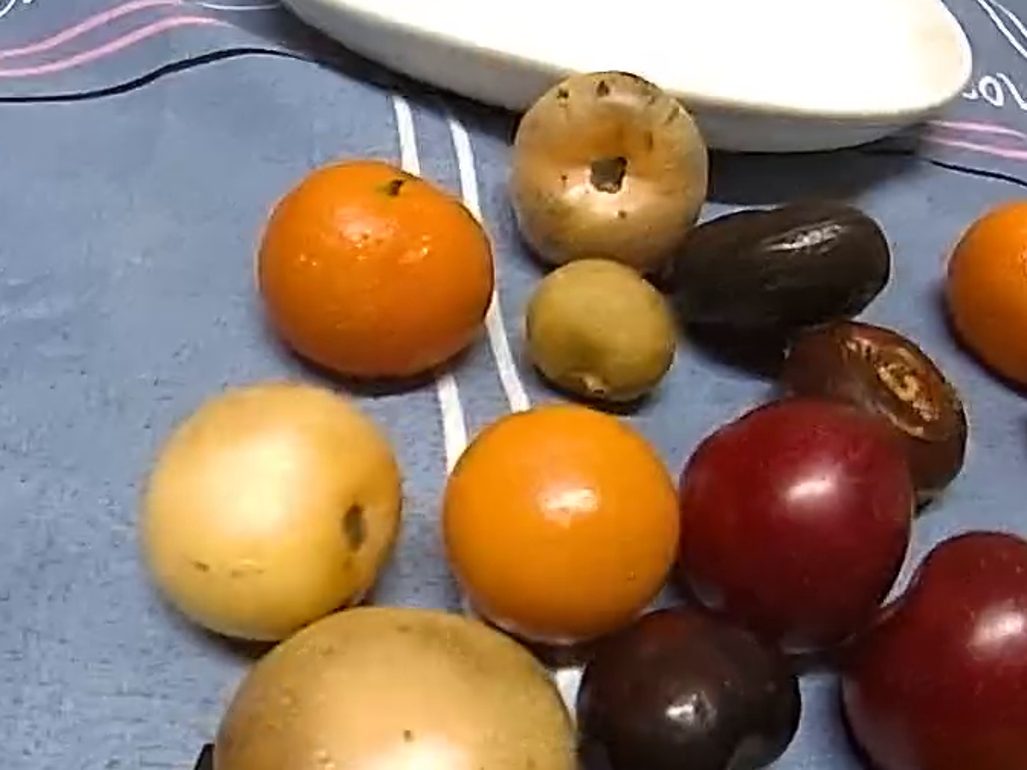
**Suppose a light puff of air blows the orange at [560, 525] slightly toward the camera's right. Do the orange at [560, 525] and the pale yellow fruit at [270, 510] end up further apart or closer together?**
further apart

**If the image were mirrored left-to-right, which side would the pale yellow fruit at [270, 510] be on relative to the dark plum, right or left?**
right

**If you cut the picture in two and binned the half with the dark plum, which half, right or left, did you bin?**
right

